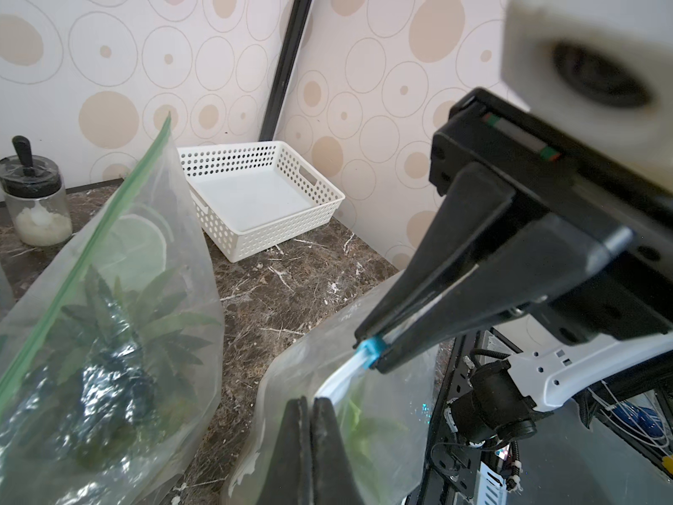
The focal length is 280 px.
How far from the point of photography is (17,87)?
0.367 meters

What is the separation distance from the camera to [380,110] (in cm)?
69.9

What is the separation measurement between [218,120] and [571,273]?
78.2 cm

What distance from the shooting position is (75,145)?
46.9 centimetres

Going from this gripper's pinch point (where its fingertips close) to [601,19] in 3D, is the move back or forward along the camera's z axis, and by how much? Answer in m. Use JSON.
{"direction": "back", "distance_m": 0.052}

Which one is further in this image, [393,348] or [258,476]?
[258,476]

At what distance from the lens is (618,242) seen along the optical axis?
94 millimetres

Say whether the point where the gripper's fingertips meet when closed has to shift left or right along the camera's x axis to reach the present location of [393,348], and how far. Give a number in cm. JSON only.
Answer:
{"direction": "right", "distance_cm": 3.2}

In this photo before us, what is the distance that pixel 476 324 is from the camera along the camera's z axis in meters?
0.107

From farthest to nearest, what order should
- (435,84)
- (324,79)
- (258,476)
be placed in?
(324,79) → (435,84) → (258,476)

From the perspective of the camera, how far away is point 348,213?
33.24 inches

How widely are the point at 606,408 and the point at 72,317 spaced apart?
3.022 feet

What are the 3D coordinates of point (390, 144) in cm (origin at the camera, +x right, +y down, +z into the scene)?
(13.0, -25.0, 71.6)

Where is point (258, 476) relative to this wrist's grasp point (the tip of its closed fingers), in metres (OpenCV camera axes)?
(-0.035, 0.070, 0.064)

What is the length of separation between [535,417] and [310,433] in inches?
17.48

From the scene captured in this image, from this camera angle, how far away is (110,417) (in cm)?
11.4

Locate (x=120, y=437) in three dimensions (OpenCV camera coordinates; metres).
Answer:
(-0.095, 0.076, 0.115)

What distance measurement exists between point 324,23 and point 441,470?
0.878 meters

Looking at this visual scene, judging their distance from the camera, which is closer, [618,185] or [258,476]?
[618,185]

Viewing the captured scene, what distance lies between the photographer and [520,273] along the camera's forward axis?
0.330 ft

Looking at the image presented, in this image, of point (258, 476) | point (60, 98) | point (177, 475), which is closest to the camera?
point (258, 476)

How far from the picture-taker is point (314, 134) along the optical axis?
0.808 metres

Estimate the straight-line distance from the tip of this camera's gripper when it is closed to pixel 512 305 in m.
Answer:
0.077

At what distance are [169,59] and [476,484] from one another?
34.04 inches

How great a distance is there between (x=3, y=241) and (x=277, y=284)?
1.359 ft

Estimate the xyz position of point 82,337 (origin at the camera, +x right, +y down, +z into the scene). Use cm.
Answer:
(-11.1, 3.5, 11.2)

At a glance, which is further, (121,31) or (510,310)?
(121,31)
